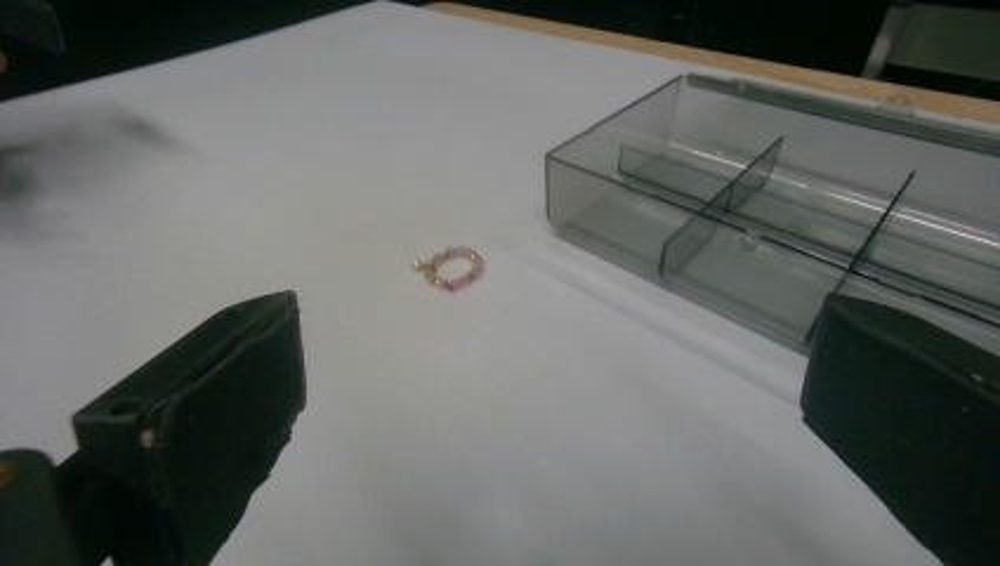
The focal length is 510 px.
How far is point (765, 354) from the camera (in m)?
0.192
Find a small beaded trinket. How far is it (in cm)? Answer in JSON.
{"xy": [456, 253], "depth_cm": 24.8}
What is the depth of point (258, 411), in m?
0.072
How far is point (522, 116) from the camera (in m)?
0.361
